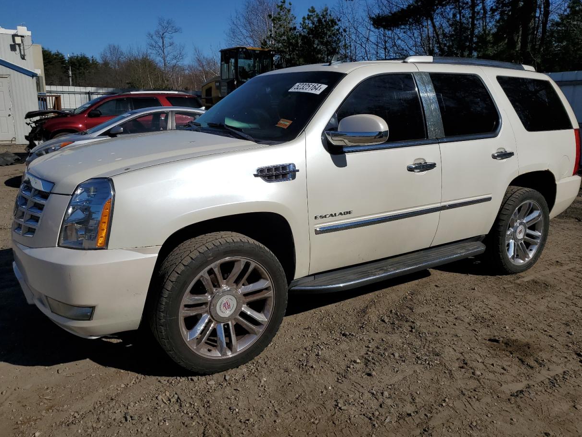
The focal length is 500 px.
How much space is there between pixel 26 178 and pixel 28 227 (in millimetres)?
494

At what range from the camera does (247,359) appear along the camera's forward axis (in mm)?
3276

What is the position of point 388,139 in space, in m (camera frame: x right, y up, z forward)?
(0.74, 0.60, 3.81)

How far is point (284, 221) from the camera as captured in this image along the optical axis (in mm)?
3342

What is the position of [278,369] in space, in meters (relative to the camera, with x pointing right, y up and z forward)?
(-0.08, -0.98, 3.26)

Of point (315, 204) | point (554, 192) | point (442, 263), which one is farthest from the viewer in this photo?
point (554, 192)

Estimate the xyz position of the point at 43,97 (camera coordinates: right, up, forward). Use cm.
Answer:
(-1251, 609, 2539)

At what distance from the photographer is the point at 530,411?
281cm

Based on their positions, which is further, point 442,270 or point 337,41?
point 337,41

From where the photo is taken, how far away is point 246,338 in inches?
129

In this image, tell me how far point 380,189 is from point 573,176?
280 centimetres

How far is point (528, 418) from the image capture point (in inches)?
108

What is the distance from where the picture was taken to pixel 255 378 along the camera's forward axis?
3160 mm

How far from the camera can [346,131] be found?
3.39 metres

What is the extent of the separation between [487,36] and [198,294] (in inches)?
653

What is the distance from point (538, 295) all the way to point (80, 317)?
3770 mm

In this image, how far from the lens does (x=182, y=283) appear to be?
2909 millimetres

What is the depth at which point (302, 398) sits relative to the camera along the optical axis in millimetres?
2939

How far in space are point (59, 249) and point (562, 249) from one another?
538cm

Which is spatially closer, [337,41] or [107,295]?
[107,295]

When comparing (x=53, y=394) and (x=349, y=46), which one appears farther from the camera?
(x=349, y=46)

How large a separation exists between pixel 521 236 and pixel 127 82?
52067 mm

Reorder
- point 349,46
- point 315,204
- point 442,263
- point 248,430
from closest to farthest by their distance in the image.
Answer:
1. point 248,430
2. point 315,204
3. point 442,263
4. point 349,46
